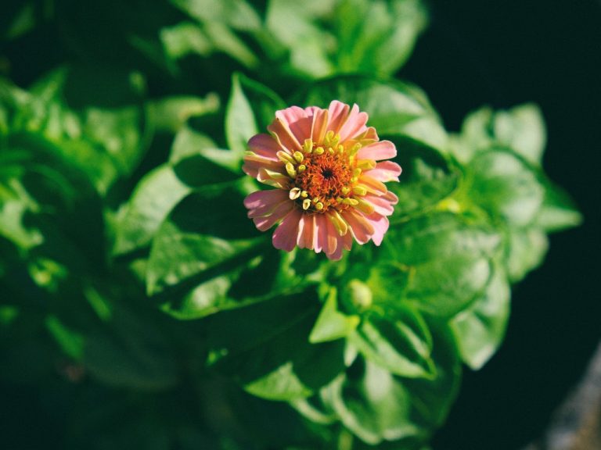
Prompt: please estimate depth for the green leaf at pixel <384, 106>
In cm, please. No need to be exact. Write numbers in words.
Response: thirty-four centimetres

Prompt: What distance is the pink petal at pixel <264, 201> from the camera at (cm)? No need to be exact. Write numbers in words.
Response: twenty-nine centimetres

